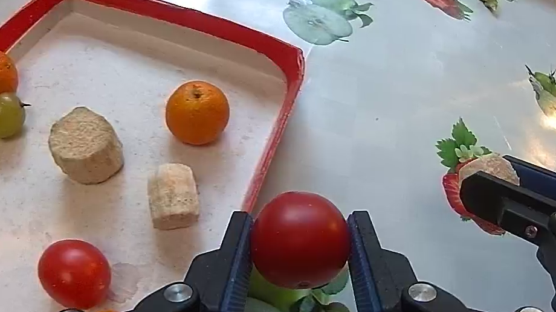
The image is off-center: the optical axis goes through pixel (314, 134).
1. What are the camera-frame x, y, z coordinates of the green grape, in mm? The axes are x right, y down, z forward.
(-167, -7, 163)
